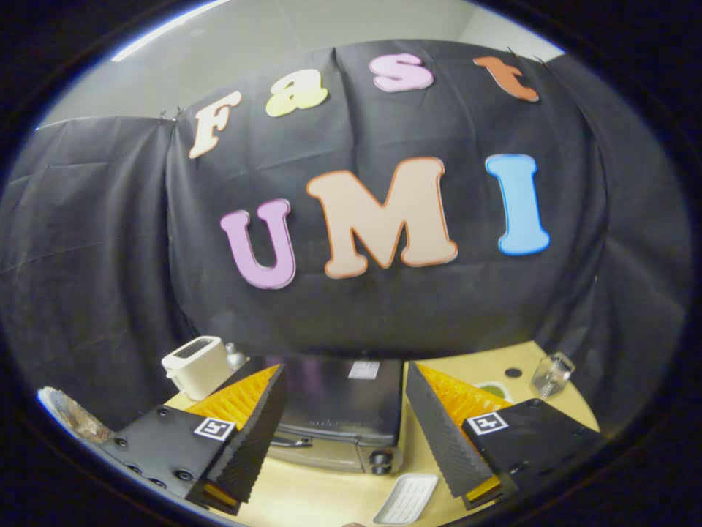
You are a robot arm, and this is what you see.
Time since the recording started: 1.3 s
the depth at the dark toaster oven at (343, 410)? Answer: Looks like 27.5cm.
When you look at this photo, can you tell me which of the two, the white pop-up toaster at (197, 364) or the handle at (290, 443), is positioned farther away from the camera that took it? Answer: That would be the white pop-up toaster.
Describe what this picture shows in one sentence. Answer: A fisheye view shows two black and orange gripper fingers over a table with kitchen appliances, in front of a black cloth with colourful letters spelling "Fast UMI".
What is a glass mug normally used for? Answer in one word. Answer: Drinking
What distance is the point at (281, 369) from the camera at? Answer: I'd estimate 12.9cm.
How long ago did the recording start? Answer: 1.3 seconds ago
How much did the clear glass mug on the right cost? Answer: Can't tell from the photo.
